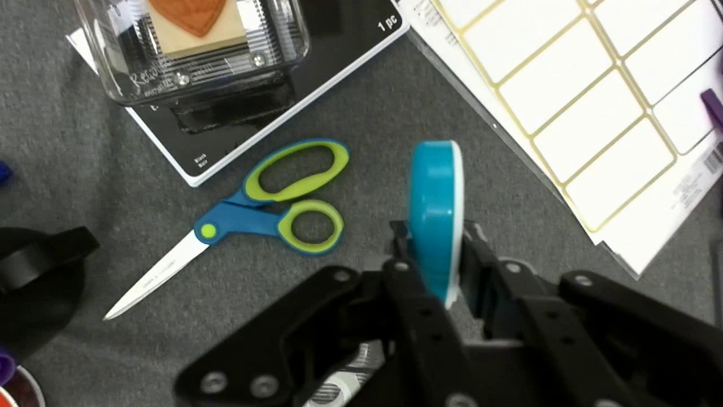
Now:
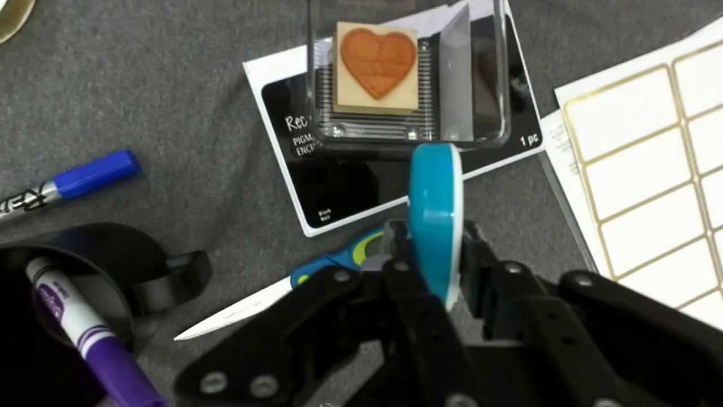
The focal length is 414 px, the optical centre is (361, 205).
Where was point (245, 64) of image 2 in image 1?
[70, 38]
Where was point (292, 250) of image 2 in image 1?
[190, 205]
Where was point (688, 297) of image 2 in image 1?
[615, 134]
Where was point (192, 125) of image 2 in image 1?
[45, 114]
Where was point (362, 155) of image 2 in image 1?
[215, 94]
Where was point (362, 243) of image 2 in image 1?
[252, 176]
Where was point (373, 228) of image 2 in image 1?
[260, 159]
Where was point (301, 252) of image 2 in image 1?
[199, 205]
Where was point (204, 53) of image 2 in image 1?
[30, 40]
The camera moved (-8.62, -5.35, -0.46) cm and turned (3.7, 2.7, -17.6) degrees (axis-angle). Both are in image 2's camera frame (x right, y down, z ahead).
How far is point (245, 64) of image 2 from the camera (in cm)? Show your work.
Match in image 1: (70, 38)
Lens distortion: small
Without the rotation = (70, 38) rotated by (-3.7, -2.7, 17.6) degrees = (111, -19)
Parallax in x = 111 - 245 = -134 px
Pixels from centre = 111 - 361 = -250 px
Depth = (focal length * move right - pixels from centre * move ahead) / parallax = (414 * (-8.62) - (-250) * (-0.46)) / (-134) = (-3568.68 - 115) / (-134) = -3683.68 / (-134) = 27.5 cm
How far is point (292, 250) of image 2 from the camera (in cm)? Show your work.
Match in image 1: (190, 205)
Lens distortion: small
Without the rotation = (190, 205) rotated by (-3.7, -2.7, 17.6) degrees = (171, 176)
Parallax in x = 171 - 292 = -121 px
Pixels from centre = 171 - 361 = -190 px
Depth = (focal length * move right - pixels from centre * move ahead) / parallax = (414 * (-8.62) - (-190) * (-0.46)) / (-121) = (-3568.68 - 87.4) / (-121) = -3656.08 / (-121) = 30.2 cm
